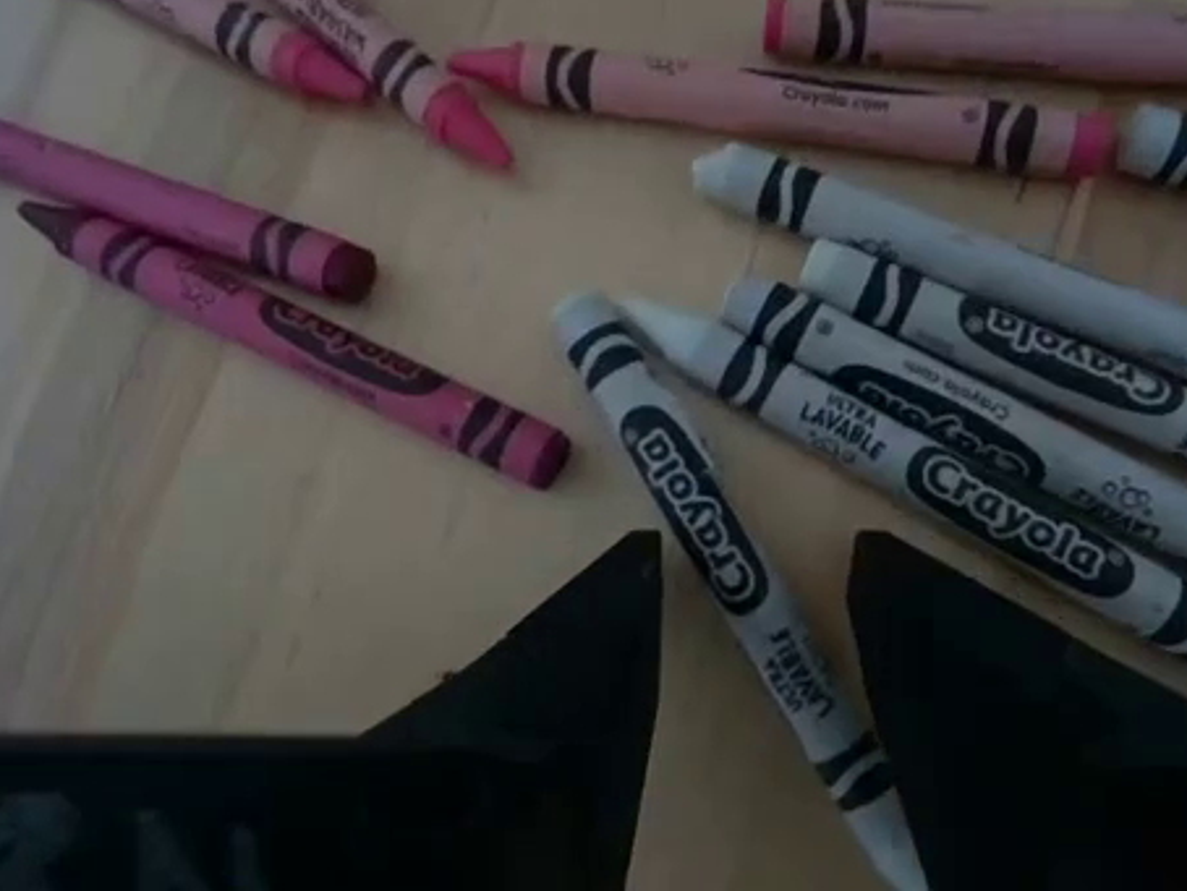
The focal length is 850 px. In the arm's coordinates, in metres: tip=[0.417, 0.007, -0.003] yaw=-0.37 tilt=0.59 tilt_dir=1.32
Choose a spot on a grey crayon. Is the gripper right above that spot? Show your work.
Grey crayon: pixel (1000, 513)
Going straight down, the gripper lands at: (766, 575)
Gap right in the image ≈ 0.028 m
Gap up in the image ≈ 0.006 m
Image right, in the arm's axes = (cos(yaw), sin(yaw)) = (cos(-0.37), sin(-0.37)) = (0.932, -0.362)
Image up, in the arm's axes = (-sin(yaw), cos(yaw)) = (0.362, 0.932)
Move = gap right × image right + gap up × image up = 0.028 × (0.932, -0.362) + 0.006 × (0.362, 0.932) = (0.028, -0.005) m
New position = tip + move = (0.417, 0.007) + (0.028, -0.005) = (0.445, 0.002) m
Length of the move = √(0.028² + (-0.005)²) = 0.028 m
Lined up (within 0.02 m)? 0.028 ≥ 0.02, so no
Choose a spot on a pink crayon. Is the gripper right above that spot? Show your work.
Pink crayon: pixel (197, 288)
Going straight down, the gripper lands at: (766, 575)
Gap right in the image ≈ -0.077 m
Gap up in the image ≈ 0.038 m
Image right, in the arm's axes = (cos(yaw), sin(yaw)) = (cos(-0.37), sin(-0.37)) = (0.932, -0.362)
Image up, in the arm's axes = (-sin(yaw), cos(yaw)) = (0.362, 0.932)
Move = gap right × image right + gap up × image up = -0.077 × (0.932, -0.362) + 0.038 × (0.362, 0.932) = (-0.058, 0.063) m
New position = tip + move = (0.417, 0.007) + (-0.058, 0.063) = (0.359, 0.070) m
Length of the move = √((-0.058)² + 0.063²) = 0.086 m
Lined up (within 0.02 m)? 0.086 ≥ 0.02, so no
